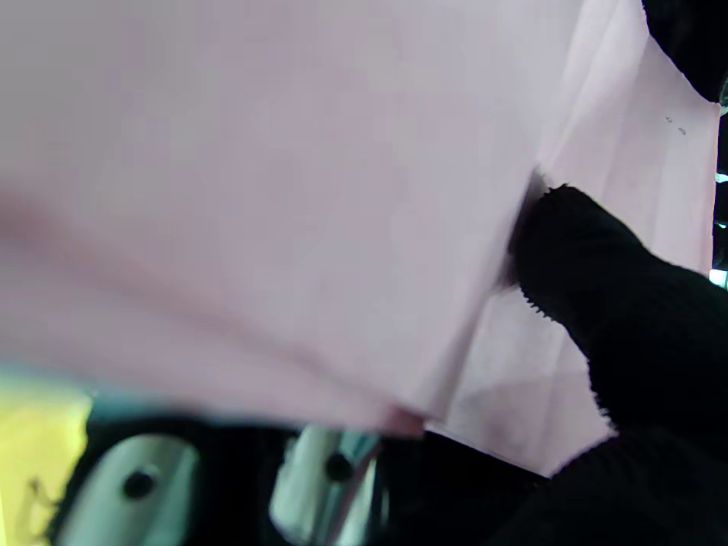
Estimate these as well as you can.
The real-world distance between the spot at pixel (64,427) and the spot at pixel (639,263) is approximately 42 centimeters.
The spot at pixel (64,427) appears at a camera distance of 35 centimeters.
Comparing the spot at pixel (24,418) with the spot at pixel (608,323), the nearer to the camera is the spot at pixel (608,323).
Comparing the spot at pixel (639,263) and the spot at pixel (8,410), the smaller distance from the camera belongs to the spot at pixel (639,263).
